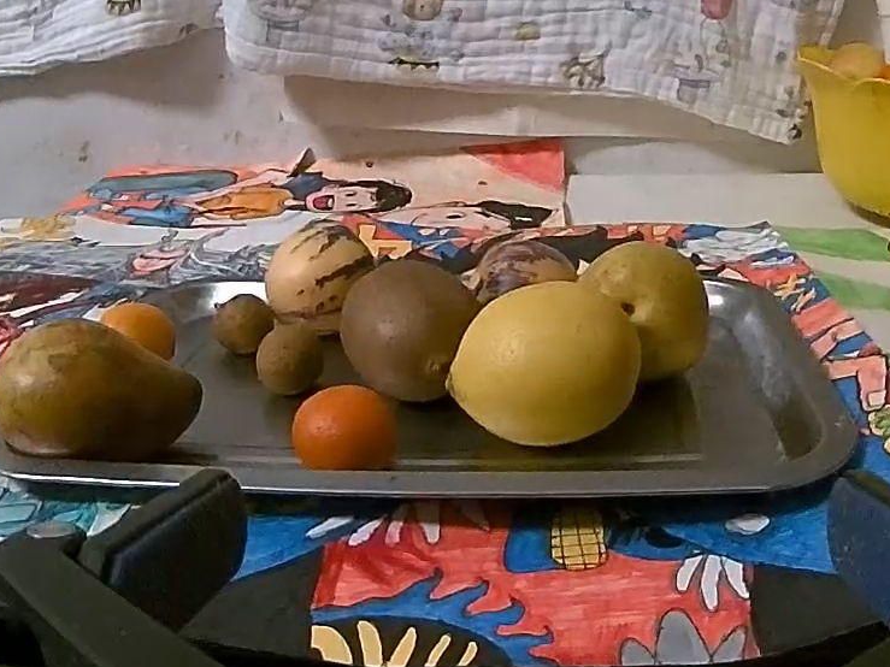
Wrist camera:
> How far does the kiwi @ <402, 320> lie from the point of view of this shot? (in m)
Roughly 0.325 m.
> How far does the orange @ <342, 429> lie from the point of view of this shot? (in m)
Roughly 0.273 m.
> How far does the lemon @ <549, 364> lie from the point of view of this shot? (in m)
Roughly 0.283 m.
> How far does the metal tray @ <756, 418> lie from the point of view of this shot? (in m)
Roughly 0.314 m.
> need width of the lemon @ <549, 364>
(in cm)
Roughly 5.8 cm.
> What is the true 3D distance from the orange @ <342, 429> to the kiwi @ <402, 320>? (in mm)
Roughly 62 mm.
